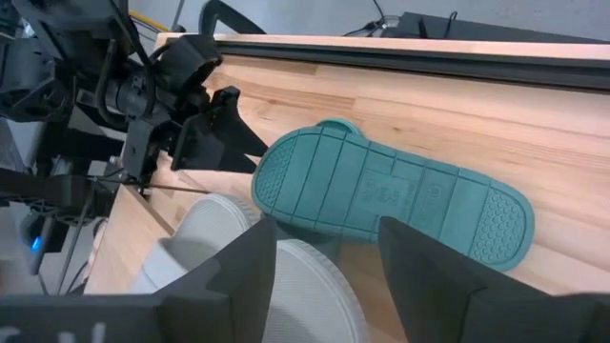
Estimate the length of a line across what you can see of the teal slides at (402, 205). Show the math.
True size ≈ 25.2 cm
Opposite edges: (266, 152), (526, 254)
Apparent size = √((526 - 266)² + (254 - 152)²) = 279 px
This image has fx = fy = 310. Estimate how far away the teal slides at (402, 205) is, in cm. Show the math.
Depth = focal length · true size / apparent size = 310 · 25.2 / 279 = 28.0 cm
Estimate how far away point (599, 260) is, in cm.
23.4
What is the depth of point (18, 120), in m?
0.32
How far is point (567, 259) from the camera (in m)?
0.24
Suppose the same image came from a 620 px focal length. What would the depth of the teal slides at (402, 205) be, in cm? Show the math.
Depth = focal length · true size / apparent size = 620 · 25.2 / 279 = 56.0 cm
